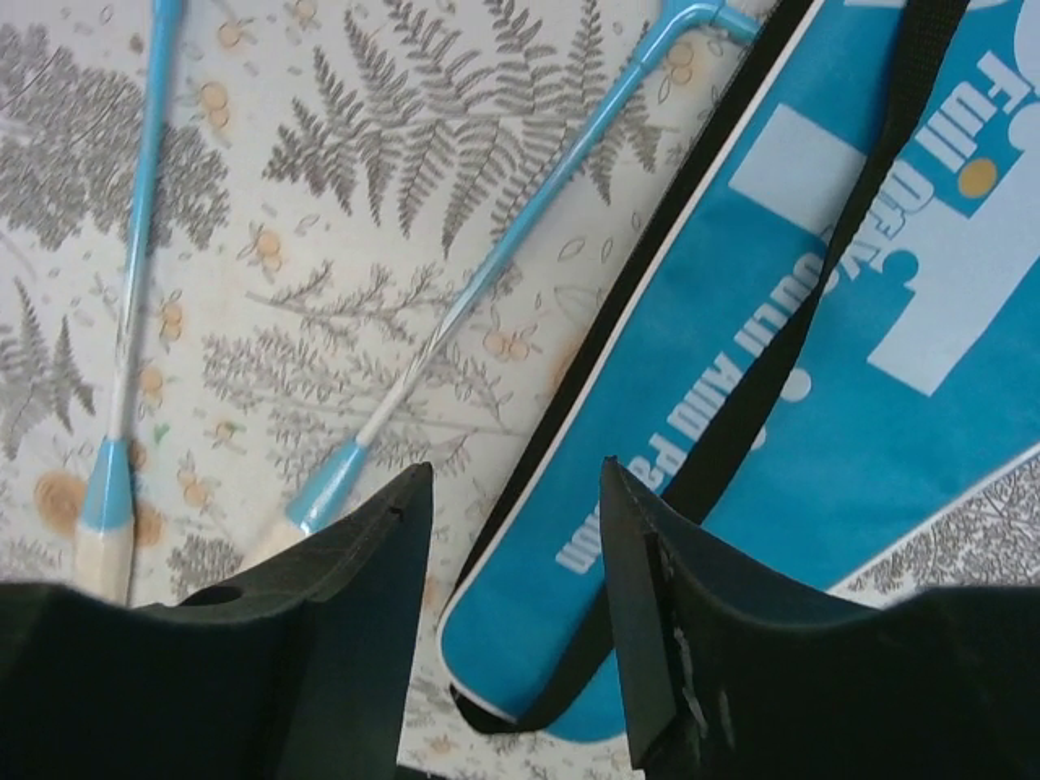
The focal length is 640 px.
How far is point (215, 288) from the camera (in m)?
0.279
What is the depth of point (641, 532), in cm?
10.0
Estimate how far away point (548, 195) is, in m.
0.238
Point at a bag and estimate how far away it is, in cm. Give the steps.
Position in the image: (904, 402)
Opposite edges: (617, 285), (972, 486)
Apparent span = sqrt((972 - 617)^2 + (486 - 285)^2) = 408 px
Real span ≈ 14.8 cm
Depth = focal length * real span / apparent span = 640 * 14.8 / 408 = 23.2 cm
